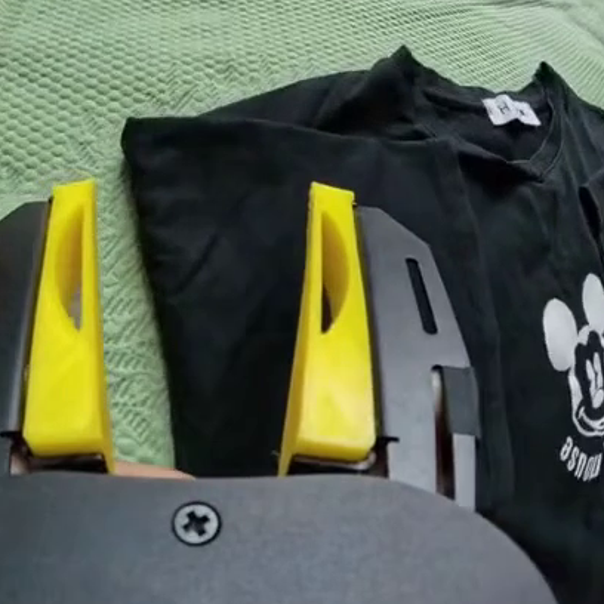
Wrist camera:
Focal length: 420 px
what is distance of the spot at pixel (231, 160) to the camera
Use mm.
I'd say 190 mm.

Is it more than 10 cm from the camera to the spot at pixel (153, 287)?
yes

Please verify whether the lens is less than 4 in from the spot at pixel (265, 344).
no

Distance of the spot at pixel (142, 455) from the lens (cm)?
Maybe 16.0 cm.

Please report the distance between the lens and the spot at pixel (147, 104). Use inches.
7.6 in.

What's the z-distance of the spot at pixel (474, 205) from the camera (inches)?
Its depth is about 10.0 in.

